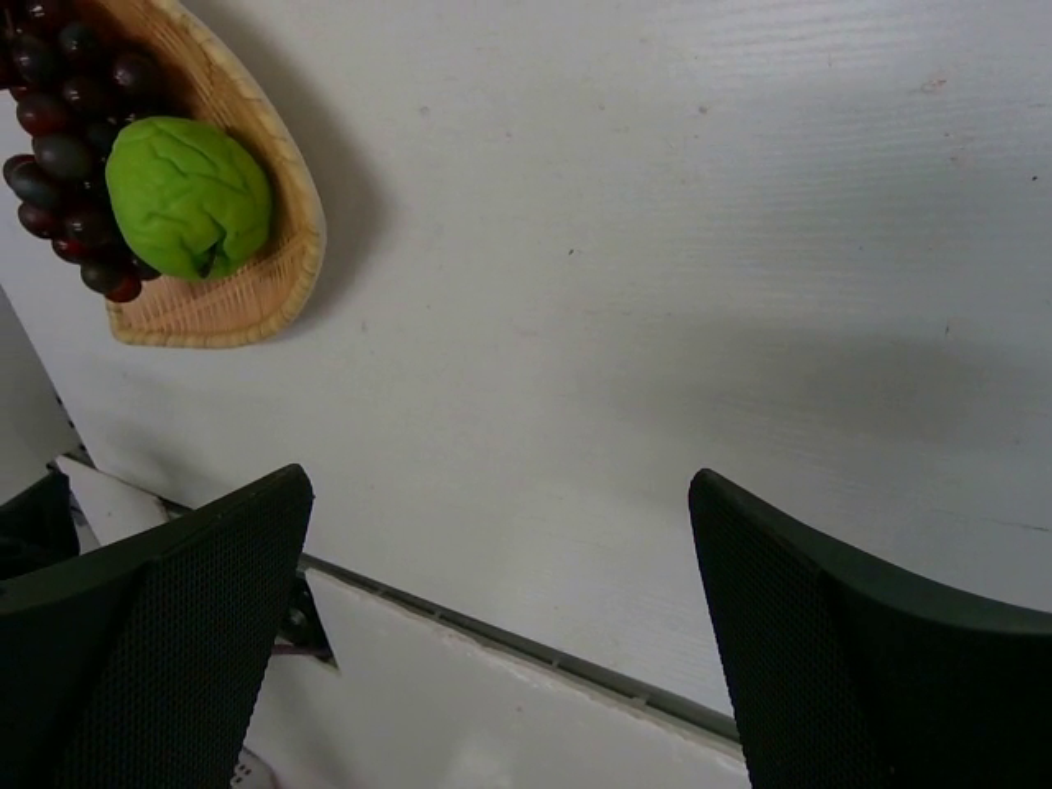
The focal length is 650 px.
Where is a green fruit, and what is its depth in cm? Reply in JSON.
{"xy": [191, 201], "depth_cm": 27.0}
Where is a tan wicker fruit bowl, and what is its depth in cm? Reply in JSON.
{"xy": [235, 311], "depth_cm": 36.5}
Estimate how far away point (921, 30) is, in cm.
17.1
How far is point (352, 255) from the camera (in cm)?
32.2
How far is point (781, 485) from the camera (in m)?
0.258
